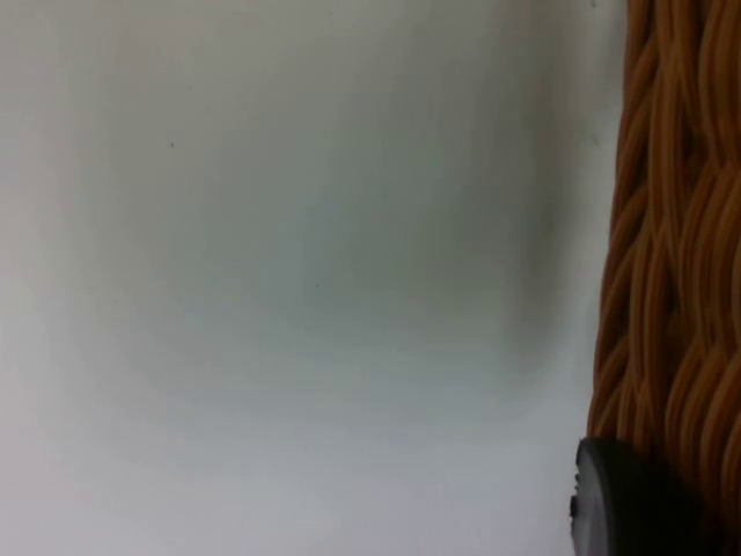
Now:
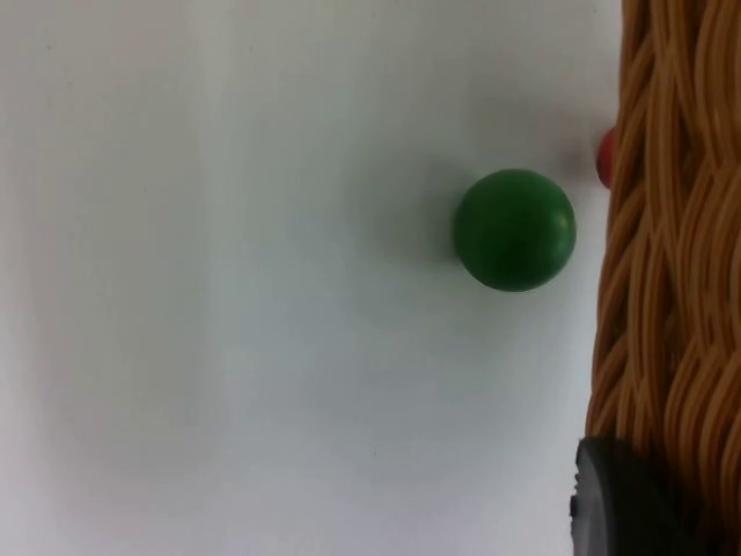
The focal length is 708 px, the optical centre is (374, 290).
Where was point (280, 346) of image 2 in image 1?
[517, 408]
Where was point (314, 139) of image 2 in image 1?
[573, 271]
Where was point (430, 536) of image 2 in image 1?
out of view
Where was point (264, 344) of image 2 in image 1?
[508, 403]
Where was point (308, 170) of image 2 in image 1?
[565, 291]
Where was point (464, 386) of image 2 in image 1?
hidden
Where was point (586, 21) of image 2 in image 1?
out of view
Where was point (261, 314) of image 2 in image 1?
[512, 381]
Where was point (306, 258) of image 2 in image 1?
[548, 350]
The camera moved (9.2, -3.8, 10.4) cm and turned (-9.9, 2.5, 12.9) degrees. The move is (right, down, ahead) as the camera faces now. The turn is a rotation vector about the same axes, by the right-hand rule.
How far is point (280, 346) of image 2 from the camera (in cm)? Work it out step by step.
In image 1: (517, 408)
Lens distortion: small
Without the rotation = (517, 408) rotated by (9.9, -2.5, -12.9) degrees = (493, 254)
Disparity in x = 493 - 280 = 213 px
Pixels from centre = 493 - 374 = 119 px
Depth = (focal length * move right - pixels from centre * move ahead) / disparity = (708 * 9.2 - 119 * 10.4) / 213 = (6513.6 - 1237.6) / 213 = 5276 / 213 = 24.8 cm
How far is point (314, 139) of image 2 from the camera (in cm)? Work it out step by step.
In image 1: (573, 271)
Lens distortion: small
Without the rotation = (573, 271) rotated by (9.9, -2.5, -12.9) degrees = (522, 107)
Disparity in x = 522 - 314 = 208 px
Pixels from centre = 522 - 374 = 148 px
Depth = (focal length * move right - pixels from centre * move ahead) / disparity = (708 * 9.2 - 148 * 10.4) / 208 = (6513.6 - 1539.2) / 208 = 4974.4 / 208 = 23.9 cm
